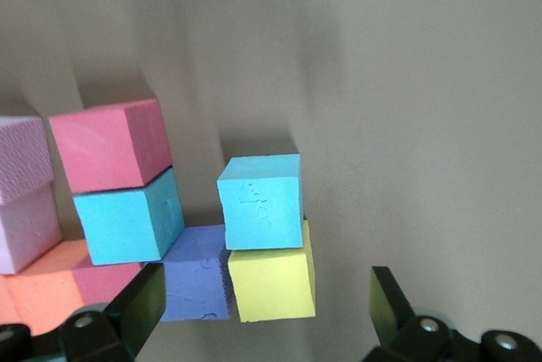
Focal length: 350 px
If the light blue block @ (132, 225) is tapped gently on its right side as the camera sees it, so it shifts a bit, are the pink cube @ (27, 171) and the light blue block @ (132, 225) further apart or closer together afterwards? closer together
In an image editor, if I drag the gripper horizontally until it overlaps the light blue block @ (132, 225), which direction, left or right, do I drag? left
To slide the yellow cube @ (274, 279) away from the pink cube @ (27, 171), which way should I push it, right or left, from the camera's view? right
